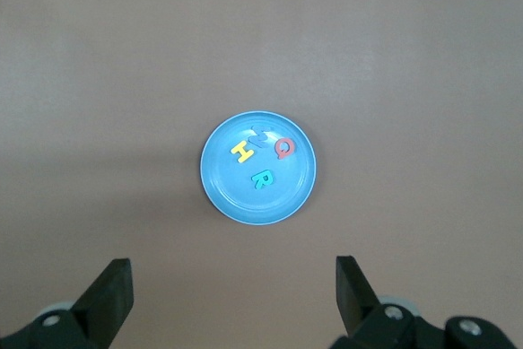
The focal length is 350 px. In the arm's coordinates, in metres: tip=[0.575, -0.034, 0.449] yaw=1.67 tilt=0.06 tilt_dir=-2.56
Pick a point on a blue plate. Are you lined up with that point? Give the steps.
Blue plate: pixel (258, 158)
Spot straight below the gripper: (256, 152)
Gap right in the picture ≈ 0.005 m
Gap up in the picture ≈ -0.011 m
Picture right, in the arm's axes = (cos(yaw), sin(yaw)) = (cos(1.67), sin(1.67)) = (-0.099, 0.995)
Picture up, in the arm's axes = (-sin(yaw), cos(yaw)) = (-0.995, -0.099)
Move = gap right · picture right + gap up · picture up = 0.005 · (-0.099, 0.995) + (-0.011) · (-0.995, -0.099) = (0.010, 0.006) m
Target = tip + move = (0.575, -0.034) + (0.010, 0.006) = (0.585, -0.028) m
Distance to move = √(0.010² + 0.006²) = 0.012 m
Lined up (within 0.02 m)? 0.012 < 0.02, so yes
